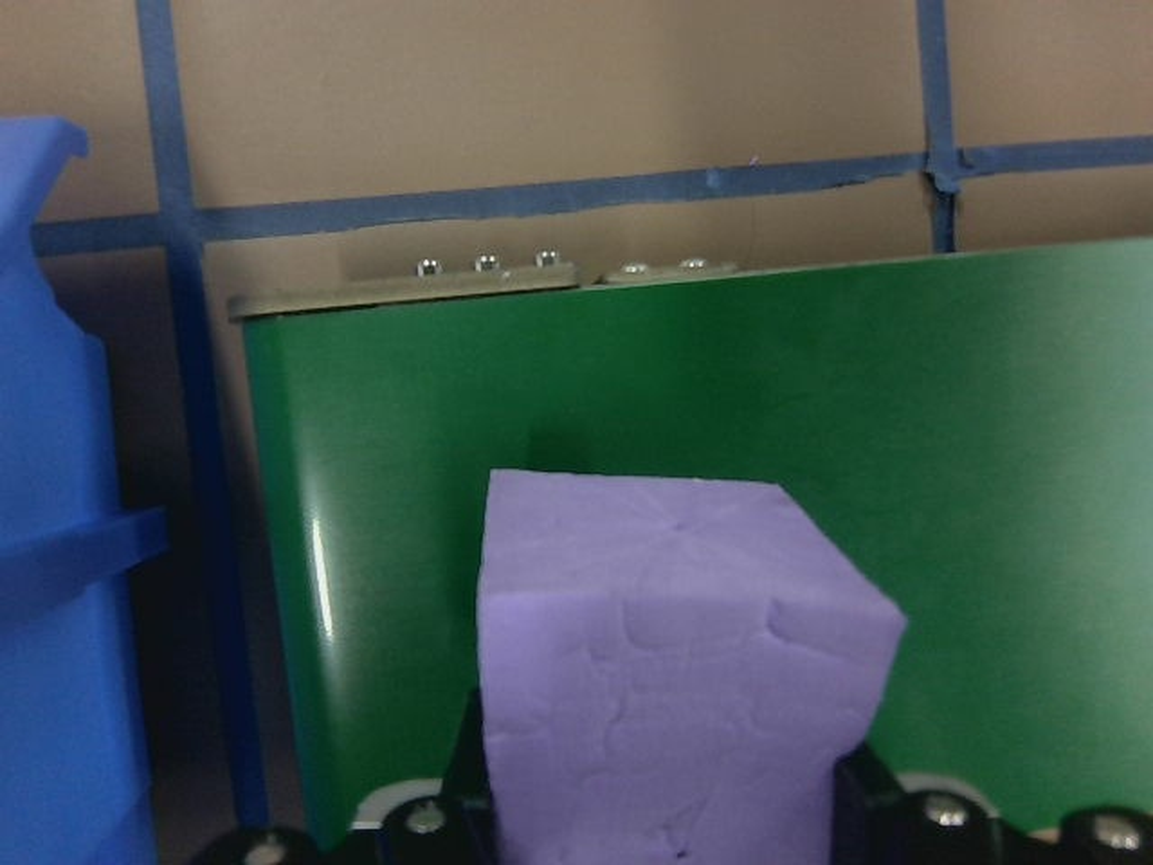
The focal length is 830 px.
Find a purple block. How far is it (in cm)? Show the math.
Position in the image: (687, 653)
Endpoints: (481, 667), (889, 667)
Span in pixels = 889 - 481 = 408 px
Real span: about 6.2 cm
Depth = focal length * real span / span in pixels = 830 * 6.2 / 408 = 12.6 cm
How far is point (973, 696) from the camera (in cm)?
21.4
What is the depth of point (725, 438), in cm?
20.5
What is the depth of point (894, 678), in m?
0.21
